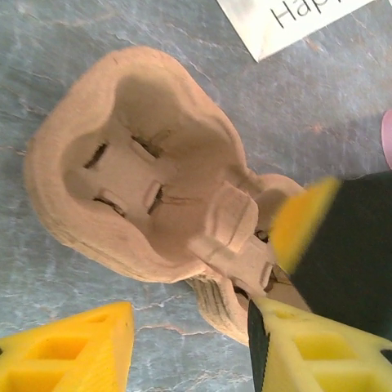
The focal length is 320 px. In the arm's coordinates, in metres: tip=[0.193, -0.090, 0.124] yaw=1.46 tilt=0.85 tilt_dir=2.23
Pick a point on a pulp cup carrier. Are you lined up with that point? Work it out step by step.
Pulp cup carrier: pixel (141, 196)
Spot straight below the gripper: (62, 273)
Error right in the image: about 0.037 m
Error up in the image: about 0.045 m
Image right, in the arm's axes = (cos(yaw), sin(yaw)) = (cos(1.46), sin(1.46)) = (0.111, 0.994)
Image up, in the arm's axes = (-sin(yaw), cos(yaw)) = (-0.994, 0.111)
Move = error right * image right + error up * image up = 0.037 * (0.111, 0.994) + 0.045 * (-0.994, 0.111) = (-0.041, 0.042) m
Goal = tip + move = (0.193, -0.090) + (-0.041, 0.042) = (0.152, -0.048) m
Length of the move = sqrt((-0.041)^2 + 0.042^2) = 0.059 m
Lined up (within 0.02 m)? 0.059 >= 0.02, so no
